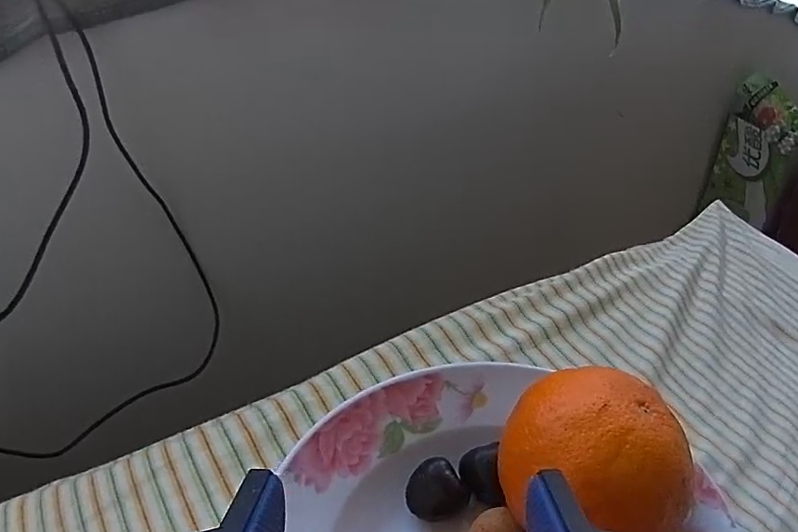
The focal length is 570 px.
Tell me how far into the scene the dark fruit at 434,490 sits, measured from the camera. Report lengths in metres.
0.211m
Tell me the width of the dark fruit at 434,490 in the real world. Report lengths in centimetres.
2.3cm
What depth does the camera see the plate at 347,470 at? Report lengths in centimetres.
21.3cm
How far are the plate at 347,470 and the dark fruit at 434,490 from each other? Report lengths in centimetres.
3.4cm
